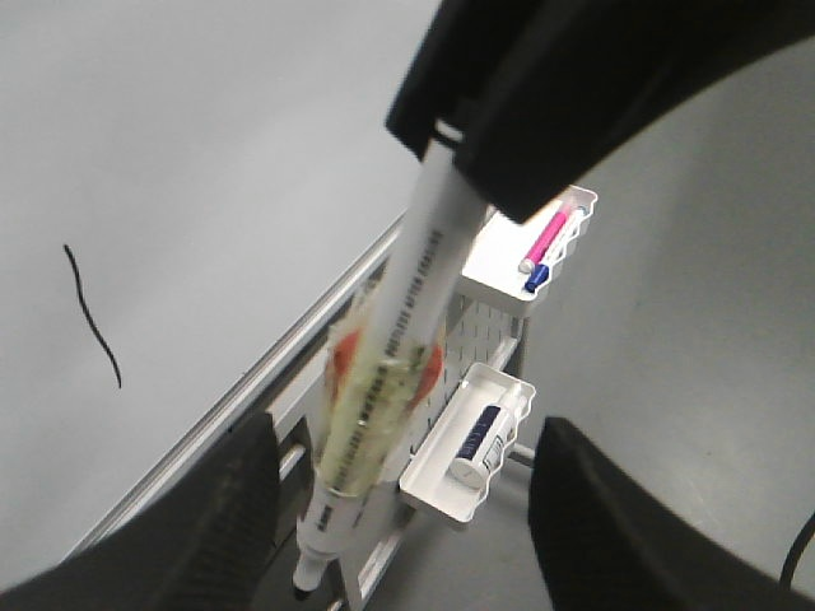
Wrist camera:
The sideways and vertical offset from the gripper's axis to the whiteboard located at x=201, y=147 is 8.3 centimetres left and 3.2 centimetres up.
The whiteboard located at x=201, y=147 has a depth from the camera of 26.3 centimetres.
